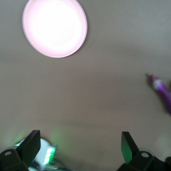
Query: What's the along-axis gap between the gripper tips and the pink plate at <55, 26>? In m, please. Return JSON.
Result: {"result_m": 0.313}
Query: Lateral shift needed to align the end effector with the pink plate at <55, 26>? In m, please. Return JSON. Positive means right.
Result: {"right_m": -0.106}
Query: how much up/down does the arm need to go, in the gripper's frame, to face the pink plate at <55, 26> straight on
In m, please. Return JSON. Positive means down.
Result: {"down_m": -0.235}
